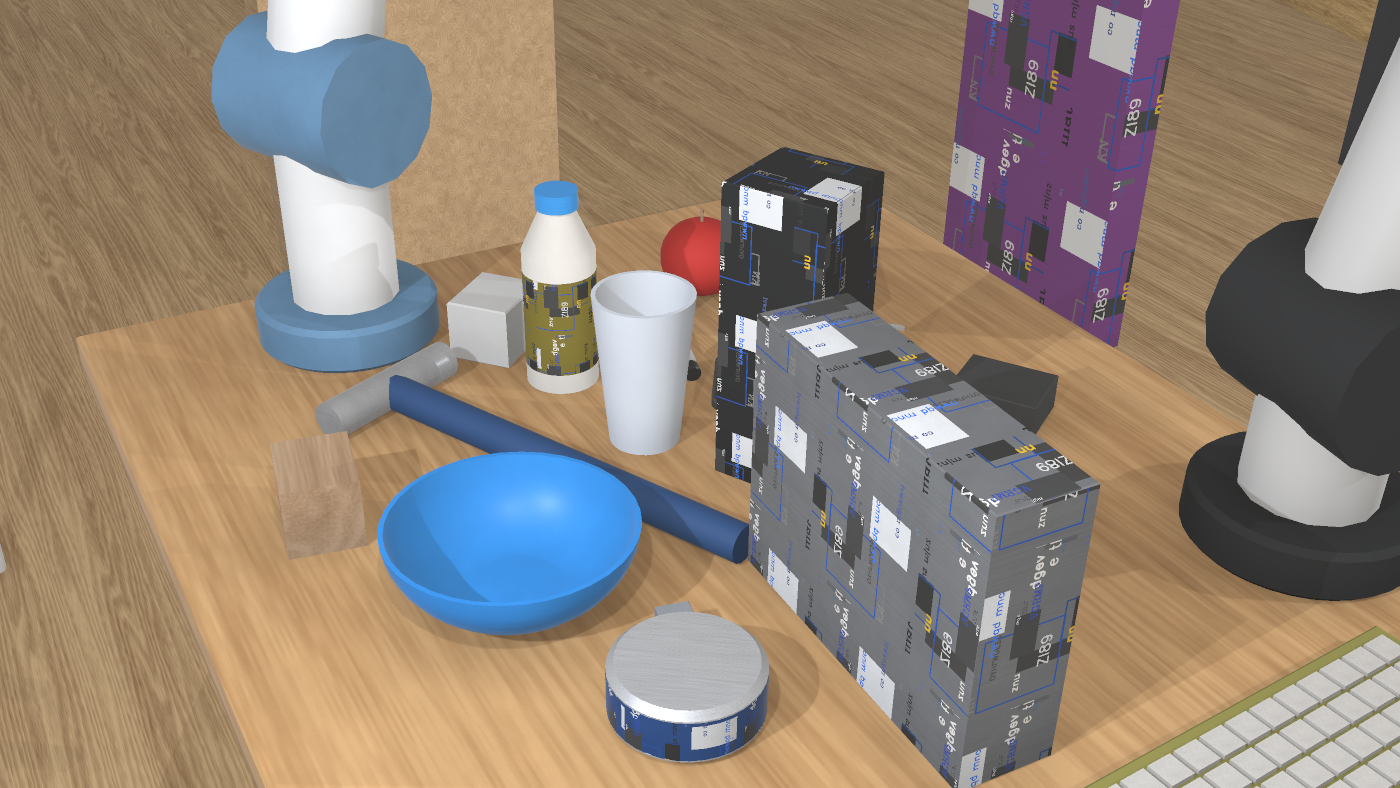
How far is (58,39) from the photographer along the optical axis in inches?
172.17

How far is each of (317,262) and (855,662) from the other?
0.51 meters

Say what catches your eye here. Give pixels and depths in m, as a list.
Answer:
- hammer (502, 435): 0.969 m
- bowl (510, 540): 0.898 m

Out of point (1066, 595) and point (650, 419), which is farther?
point (650, 419)

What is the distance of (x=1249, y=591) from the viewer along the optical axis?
2.870 feet

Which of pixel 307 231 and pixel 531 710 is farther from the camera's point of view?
pixel 307 231

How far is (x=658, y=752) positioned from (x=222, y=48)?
0.59 metres

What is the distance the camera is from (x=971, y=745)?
71.8cm

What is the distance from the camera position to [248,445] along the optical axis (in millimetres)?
996

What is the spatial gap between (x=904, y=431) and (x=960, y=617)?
0.09 meters

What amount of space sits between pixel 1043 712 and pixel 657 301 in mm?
394

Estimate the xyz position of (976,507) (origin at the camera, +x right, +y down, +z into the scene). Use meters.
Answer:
(0.123, 0.051, 0.658)

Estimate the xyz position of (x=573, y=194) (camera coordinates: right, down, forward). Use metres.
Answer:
(-0.086, -0.135, 1.001)

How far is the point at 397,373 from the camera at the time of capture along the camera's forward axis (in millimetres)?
1031

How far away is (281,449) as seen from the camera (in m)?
0.90

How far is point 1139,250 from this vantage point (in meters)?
3.21

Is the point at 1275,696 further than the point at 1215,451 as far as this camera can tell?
No

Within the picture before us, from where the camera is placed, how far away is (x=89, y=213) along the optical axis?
329.8cm
